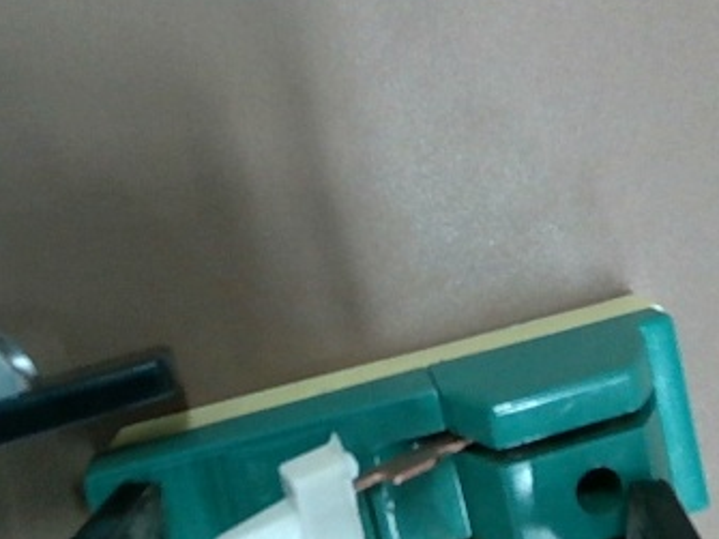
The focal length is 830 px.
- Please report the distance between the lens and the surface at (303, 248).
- ~18.4 cm
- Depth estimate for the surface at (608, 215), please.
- ~18.7 cm
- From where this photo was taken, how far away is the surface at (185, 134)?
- ~18.0 cm
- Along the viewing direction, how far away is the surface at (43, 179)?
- ~18.0 cm
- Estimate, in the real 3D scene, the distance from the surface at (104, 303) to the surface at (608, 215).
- ~11.3 cm
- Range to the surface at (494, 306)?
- ~18.8 cm
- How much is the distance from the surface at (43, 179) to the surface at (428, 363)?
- ~8.9 cm
